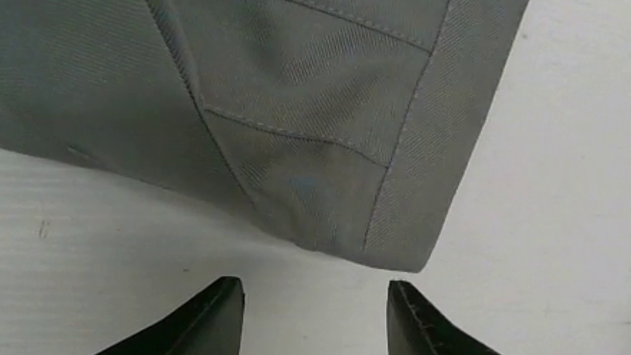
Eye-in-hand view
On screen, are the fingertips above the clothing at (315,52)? no
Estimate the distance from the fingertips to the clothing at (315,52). 8.6 cm
